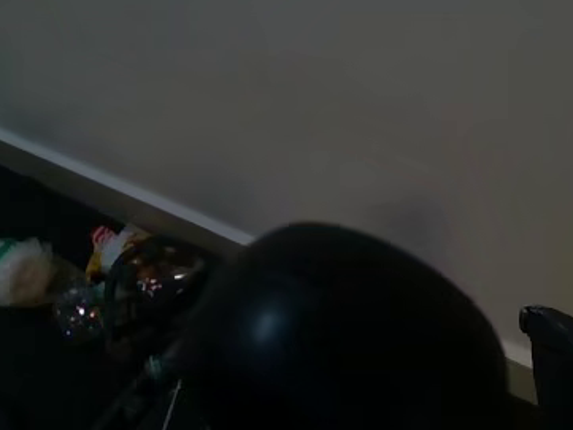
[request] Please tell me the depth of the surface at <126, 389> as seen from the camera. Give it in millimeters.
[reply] 664 millimeters
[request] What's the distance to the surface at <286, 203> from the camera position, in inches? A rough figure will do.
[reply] 23 inches
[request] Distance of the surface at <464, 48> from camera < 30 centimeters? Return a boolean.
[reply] False
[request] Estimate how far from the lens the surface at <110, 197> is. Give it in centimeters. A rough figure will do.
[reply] 77 centimeters
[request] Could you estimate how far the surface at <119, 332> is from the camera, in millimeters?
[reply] 680 millimeters
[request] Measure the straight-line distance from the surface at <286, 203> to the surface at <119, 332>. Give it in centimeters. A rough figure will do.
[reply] 24 centimeters
